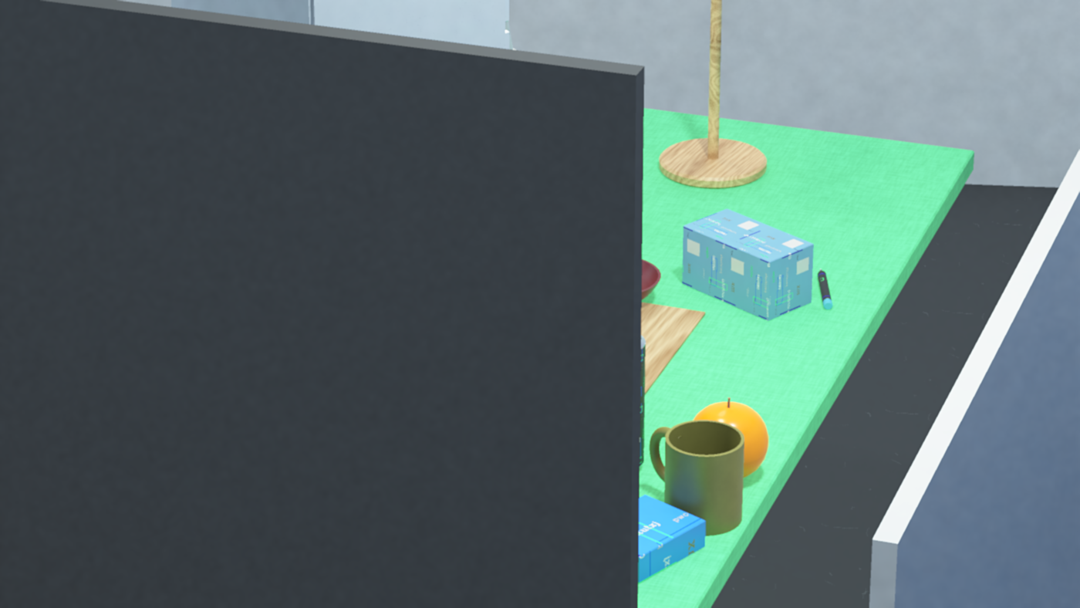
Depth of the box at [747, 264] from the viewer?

about 3.34 m

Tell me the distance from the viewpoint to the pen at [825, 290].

about 3.39 m

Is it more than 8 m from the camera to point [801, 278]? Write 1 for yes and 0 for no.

0

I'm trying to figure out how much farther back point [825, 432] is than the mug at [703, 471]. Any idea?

about 1.78 m

